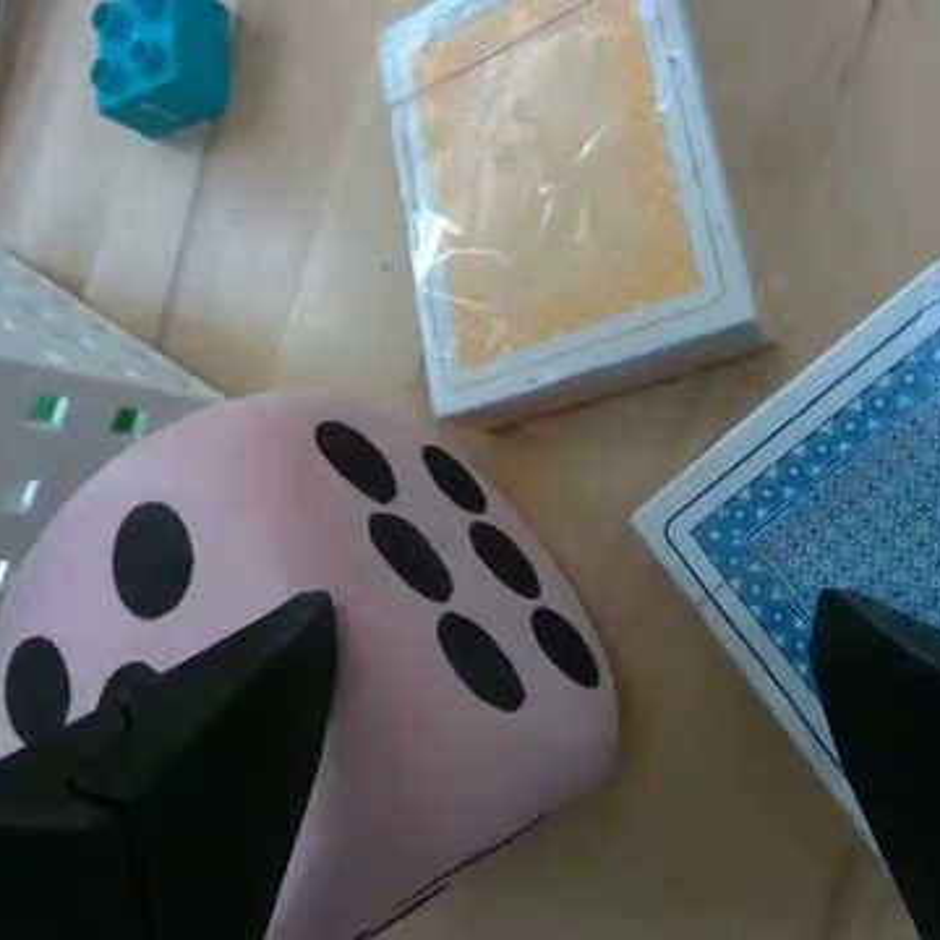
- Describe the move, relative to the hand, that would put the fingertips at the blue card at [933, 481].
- Right: 53 millimetres / up: 13 millimetres / forward: 20 millimetres.
